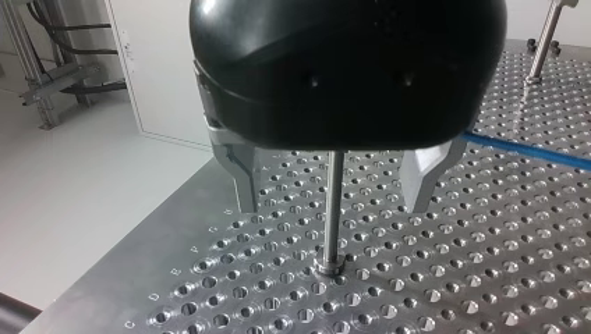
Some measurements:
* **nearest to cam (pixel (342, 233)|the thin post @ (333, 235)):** The thin post @ (333, 235)
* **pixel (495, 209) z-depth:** 30.0 cm
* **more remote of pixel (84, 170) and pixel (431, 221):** Pixel (84, 170)
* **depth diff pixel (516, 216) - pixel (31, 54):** -136.7 cm
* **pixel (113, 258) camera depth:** 26.3 cm
